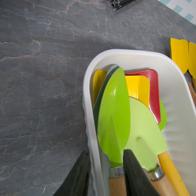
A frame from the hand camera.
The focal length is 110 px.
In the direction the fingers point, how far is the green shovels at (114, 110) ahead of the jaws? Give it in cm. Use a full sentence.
To be level with the green shovels at (114, 110), the gripper must still advance 5.0 cm.
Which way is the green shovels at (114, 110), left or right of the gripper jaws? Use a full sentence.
In this image, the green shovels at (114, 110) sits on the gripper's right.
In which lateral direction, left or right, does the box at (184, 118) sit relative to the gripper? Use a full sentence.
Aligning the TCP with the box at (184, 118) requires a shift to the right.
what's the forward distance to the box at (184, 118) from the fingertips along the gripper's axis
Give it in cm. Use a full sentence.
Only counting the approach direction, the box at (184, 118) is forward of the fingertip plane by 8.5 cm.
